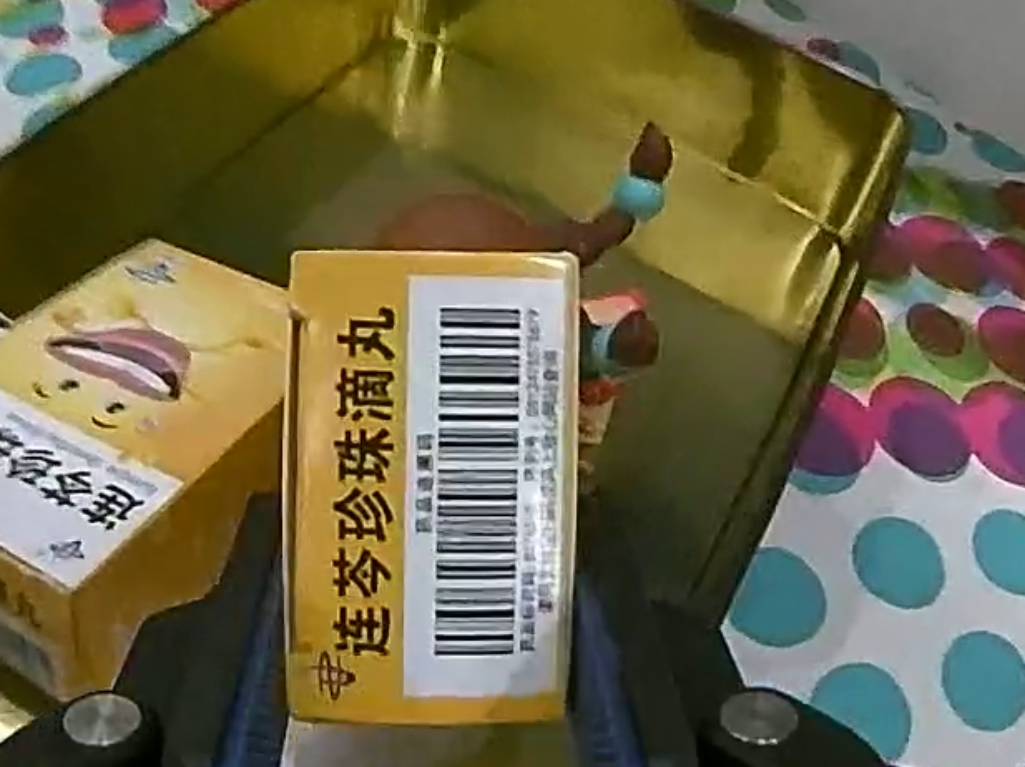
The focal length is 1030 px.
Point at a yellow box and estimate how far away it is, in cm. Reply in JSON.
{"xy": [432, 483], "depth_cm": 10.5}
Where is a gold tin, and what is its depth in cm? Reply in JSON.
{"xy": [781, 201], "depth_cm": 27.7}
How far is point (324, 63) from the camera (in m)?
0.285
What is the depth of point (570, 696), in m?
0.101
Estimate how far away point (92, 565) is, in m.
0.130
